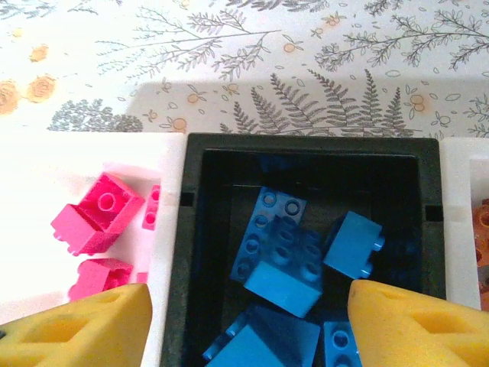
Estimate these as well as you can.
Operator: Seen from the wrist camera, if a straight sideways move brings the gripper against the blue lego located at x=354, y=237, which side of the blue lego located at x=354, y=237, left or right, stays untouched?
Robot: right
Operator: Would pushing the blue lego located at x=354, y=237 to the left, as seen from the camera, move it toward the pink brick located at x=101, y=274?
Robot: yes
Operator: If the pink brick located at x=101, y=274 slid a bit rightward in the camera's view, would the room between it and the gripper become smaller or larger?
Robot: smaller
